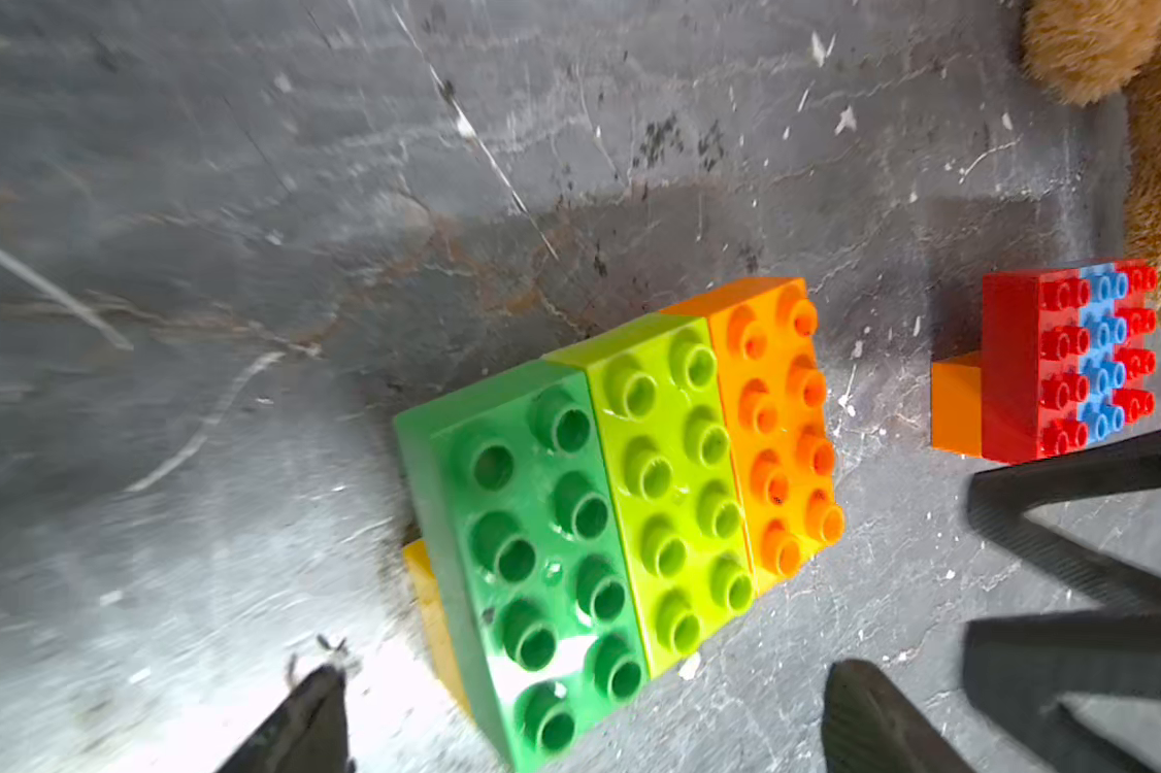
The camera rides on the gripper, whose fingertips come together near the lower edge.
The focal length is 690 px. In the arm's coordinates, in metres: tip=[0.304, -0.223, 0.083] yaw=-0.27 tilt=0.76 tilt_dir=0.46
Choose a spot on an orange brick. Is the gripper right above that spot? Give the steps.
Orange brick: at (956, 374)
Where the gripper would land: (492, 634)
Offset right in the image ≈ 0.206 m
Offset up in the image ≈ 0.033 m
Image right, in the arm's axes = (cos(yaw), sin(yaw)) = (cos(-0.27), sin(-0.27)) = (0.964, -0.267)
Image up, in the arm's axes = (-sin(yaw), cos(yaw)) = (0.267, 0.964)
Move = offset right × image right + offset up × image up = 0.206 × (0.964, -0.267) + 0.033 × (0.267, 0.964) = (0.207, -0.023) m
New position = tip + move = (0.304, -0.223) + (0.207, -0.023) = (0.511, -0.246) m
Distance to move = √(0.207² + (-0.023)²) = 0.208 m
Lined up (within 0.02 m)? 0.208 ≥ 0.02, so no
